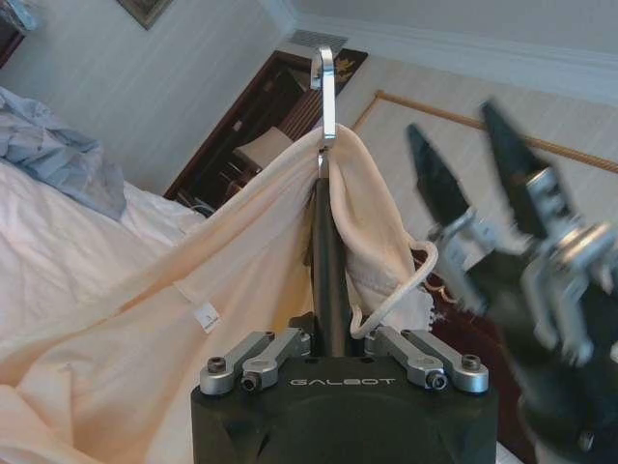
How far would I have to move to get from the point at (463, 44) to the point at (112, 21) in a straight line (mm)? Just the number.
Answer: 2537
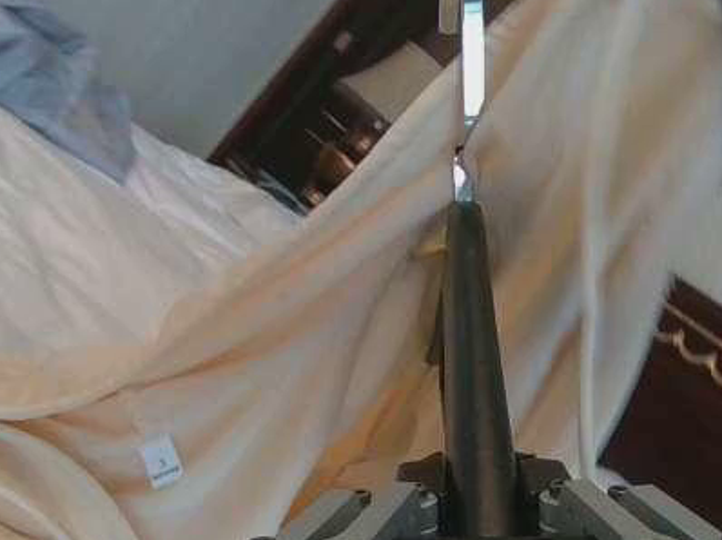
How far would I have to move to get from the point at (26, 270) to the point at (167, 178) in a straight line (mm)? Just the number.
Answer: 820
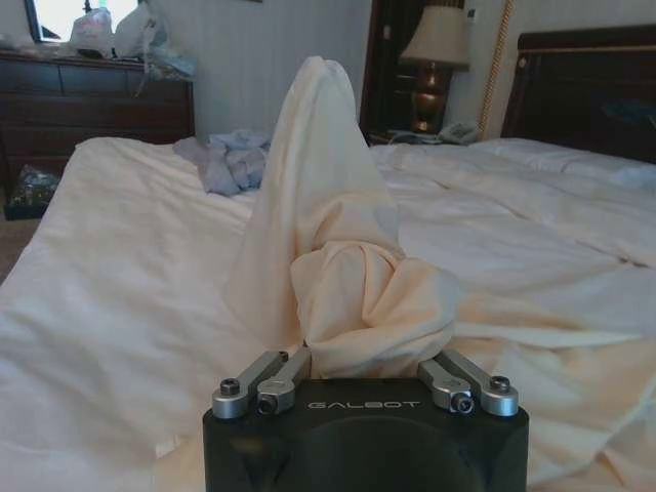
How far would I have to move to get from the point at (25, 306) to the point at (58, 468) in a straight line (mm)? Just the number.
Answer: 248
